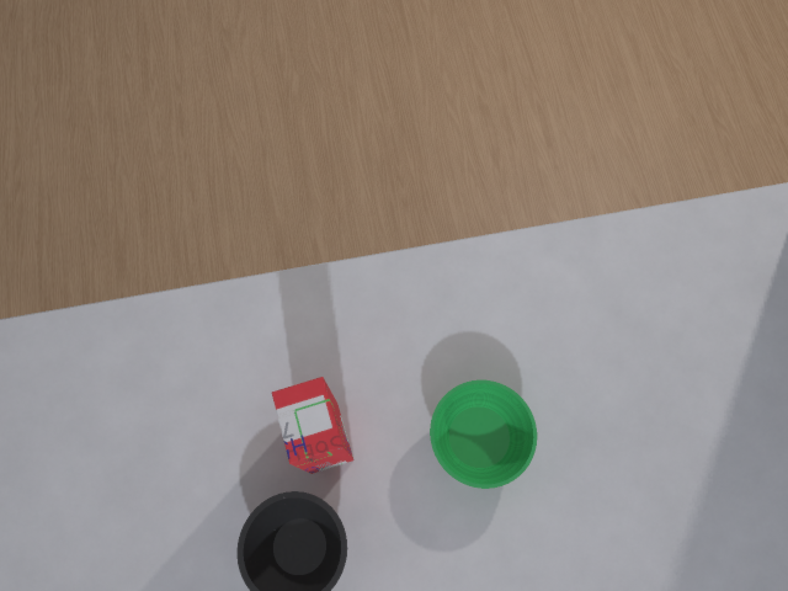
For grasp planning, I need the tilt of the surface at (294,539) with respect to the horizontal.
0°
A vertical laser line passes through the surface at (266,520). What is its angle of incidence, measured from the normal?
69°
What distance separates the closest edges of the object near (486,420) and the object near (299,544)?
3.6 inches
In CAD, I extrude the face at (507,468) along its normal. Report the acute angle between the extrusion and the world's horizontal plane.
27°
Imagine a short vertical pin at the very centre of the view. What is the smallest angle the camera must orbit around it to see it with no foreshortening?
72°
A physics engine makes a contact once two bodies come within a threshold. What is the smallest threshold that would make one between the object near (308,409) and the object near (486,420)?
2.6 inches
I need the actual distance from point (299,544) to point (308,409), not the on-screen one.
6.1 inches
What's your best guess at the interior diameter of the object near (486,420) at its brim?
3.3 inches
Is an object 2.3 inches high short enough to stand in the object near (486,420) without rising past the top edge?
No
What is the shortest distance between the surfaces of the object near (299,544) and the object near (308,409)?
0.6 inches
